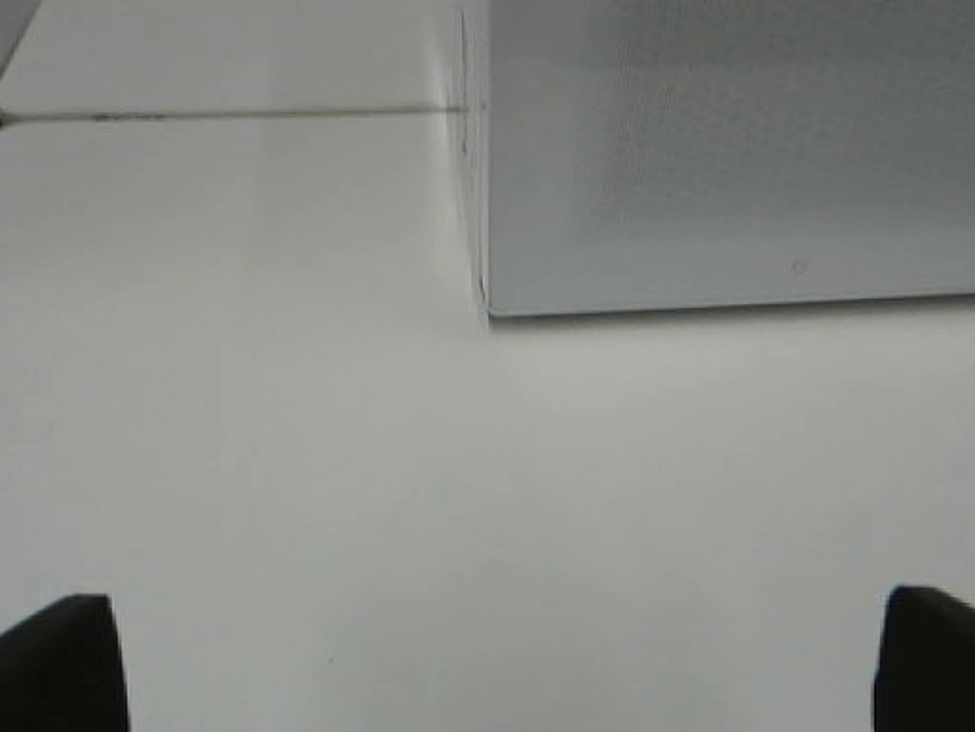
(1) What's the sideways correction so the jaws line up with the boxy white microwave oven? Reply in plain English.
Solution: To be in line with the boxy white microwave oven, the fingertips should slide 0.087 m right.
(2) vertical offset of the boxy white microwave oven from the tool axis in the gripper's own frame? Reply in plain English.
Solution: In the wrist view, the vertical jog that puts the tool tip in line with the boxy white microwave oven is 0.030 m up.
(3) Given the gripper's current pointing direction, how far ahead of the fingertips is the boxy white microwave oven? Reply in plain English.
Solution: Counting only the direction the gripper points, the boxy white microwave oven is ahead of the jaw tips by 0.363 m.
